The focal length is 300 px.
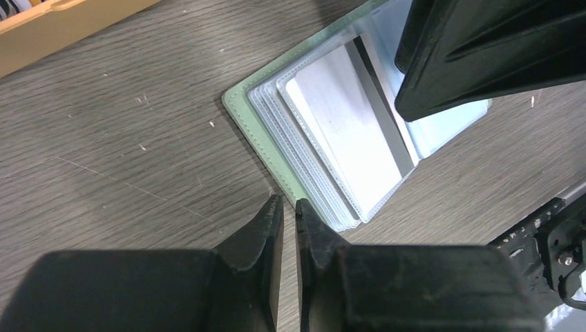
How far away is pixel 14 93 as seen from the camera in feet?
0.400

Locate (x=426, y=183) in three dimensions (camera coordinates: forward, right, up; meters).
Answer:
(0.211, 0.095, -0.011)

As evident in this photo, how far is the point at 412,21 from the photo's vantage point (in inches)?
5.57

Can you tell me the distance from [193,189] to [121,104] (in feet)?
0.169

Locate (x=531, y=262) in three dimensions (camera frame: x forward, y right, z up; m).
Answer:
(0.270, 0.218, -0.086)

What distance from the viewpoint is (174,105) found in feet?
0.473

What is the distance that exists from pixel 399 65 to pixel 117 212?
0.535ft

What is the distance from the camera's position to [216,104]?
5.95 inches

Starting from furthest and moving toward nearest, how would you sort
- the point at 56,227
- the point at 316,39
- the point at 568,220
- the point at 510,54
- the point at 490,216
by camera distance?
the point at 568,220
the point at 490,216
the point at 316,39
the point at 56,227
the point at 510,54

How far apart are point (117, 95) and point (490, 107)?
9.62 inches

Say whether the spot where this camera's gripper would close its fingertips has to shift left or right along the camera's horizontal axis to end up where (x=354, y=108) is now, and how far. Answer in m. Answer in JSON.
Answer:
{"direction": "right", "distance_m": 0.035}

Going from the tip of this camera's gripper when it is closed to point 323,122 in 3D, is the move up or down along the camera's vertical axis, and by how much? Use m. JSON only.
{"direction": "up", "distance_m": 0.041}

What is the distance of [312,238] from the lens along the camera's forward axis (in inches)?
3.53

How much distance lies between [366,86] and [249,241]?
0.111 m

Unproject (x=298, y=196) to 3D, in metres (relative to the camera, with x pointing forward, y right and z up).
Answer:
(0.165, 0.003, -0.015)

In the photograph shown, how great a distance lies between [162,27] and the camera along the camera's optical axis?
5.39 inches

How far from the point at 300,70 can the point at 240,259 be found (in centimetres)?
10.1

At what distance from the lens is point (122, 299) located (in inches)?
1.20

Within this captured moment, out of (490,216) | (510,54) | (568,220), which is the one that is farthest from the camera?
(568,220)

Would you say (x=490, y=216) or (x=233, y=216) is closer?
(x=233, y=216)

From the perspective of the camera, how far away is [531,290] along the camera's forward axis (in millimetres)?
270

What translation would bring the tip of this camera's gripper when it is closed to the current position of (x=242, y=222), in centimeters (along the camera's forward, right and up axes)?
(1.7, -2.6, -1.2)

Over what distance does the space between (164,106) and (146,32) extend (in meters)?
0.034

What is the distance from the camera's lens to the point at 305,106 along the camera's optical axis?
0.477ft

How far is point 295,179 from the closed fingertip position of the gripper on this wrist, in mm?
17

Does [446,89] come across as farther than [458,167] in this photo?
No

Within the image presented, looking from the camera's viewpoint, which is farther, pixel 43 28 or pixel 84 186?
pixel 84 186
